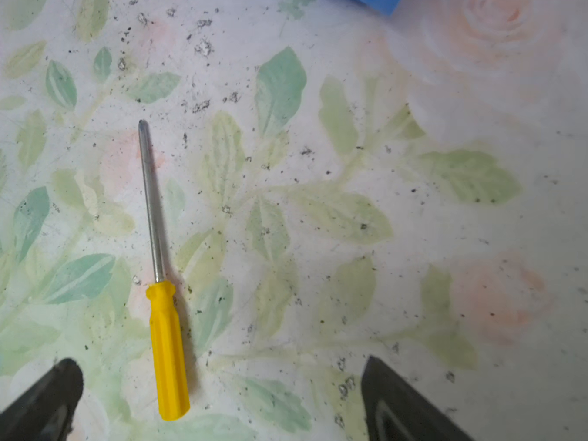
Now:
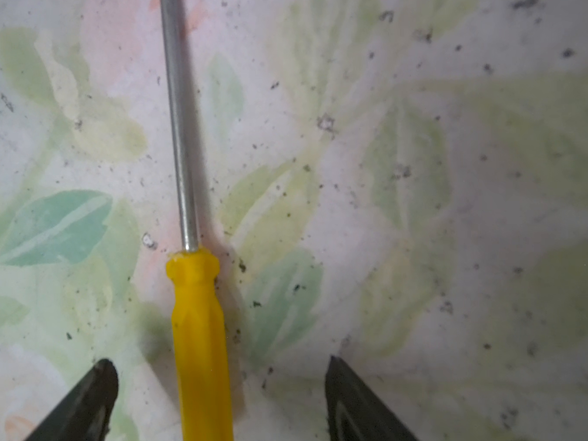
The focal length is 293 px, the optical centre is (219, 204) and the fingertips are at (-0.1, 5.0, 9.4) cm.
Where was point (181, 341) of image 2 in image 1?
[154, 335]
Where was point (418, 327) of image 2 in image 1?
[286, 315]
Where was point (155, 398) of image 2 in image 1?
[141, 383]
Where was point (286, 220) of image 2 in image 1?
[211, 261]
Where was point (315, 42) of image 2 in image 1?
[217, 171]
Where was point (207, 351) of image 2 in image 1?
[169, 337]
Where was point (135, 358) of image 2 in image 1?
[128, 356]
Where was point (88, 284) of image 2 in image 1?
[99, 311]
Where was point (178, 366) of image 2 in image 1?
[153, 353]
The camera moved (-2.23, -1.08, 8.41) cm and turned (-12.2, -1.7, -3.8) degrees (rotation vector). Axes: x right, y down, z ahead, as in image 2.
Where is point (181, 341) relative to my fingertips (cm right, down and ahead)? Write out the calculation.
In image 1: (154, 335)
Lens distortion: small
Corrected for the turn = (154, 335) rotated by (12.2, 1.7, 3.8) degrees = (161, 261)
Shift in y = 261 - 341 = -80 px
Pixels from centre = 261 - 204 = 57 px
Depth = (focal length × move down - pixels from centre × move ahead) / shift = (293 × (-1.08) - 57 × 8.41) / (-80) = (-316.44 - 479.37) / (-80) = -795.81 / (-80) = 9.9 cm
Right of the camera ≈ -1.3 cm
Down from the camera ≈ 4.3 cm
From the fingertips = (right, down, depth) - fingertips = (-1.3, 4.3, 9.9) - (-0.1, 5.0, 9.4) = (-1.2, -0.7, 0.5) cm
Between the fingers? maybe
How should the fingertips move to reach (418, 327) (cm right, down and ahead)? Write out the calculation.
In image 1: (286, 315)
Lens distortion: small
Corrected for the turn = (286, 315) rotated by (12.2, 1.7, 3.8) degrees = (286, 253)
Shift in x = 286 - 418 = -132 px
Pixels from centre = 286 - 219 = 67 px
Depth = (focal length × move right - pixels from centre × move ahead) / shift = (293 × (-2.23) - 67 × 8.41) / (-132) = (-653.39 - 563.47) / (-132) = -1216.86 / (-132) = 9.2 cm
Right of the camera ≈ 6.3 cm
Down from the camera ≈ 3.6 cm
From the fingertips = (right, down, depth) - fingertips = (6.3, 3.6, 9.2) - (-0.1, 5.0, 9.4) = (6.4, -1.4, -0.2) cm
Between the fingers? no
